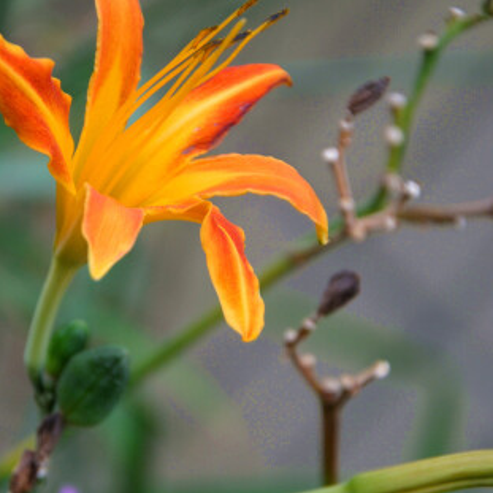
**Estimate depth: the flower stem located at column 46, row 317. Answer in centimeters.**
33.8 cm

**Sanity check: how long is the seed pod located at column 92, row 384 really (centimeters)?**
2.2 cm

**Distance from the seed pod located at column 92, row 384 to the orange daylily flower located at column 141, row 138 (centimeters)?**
6.2 cm

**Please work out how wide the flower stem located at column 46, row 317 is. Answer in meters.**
0.006 m

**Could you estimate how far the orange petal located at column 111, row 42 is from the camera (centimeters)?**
30.2 cm

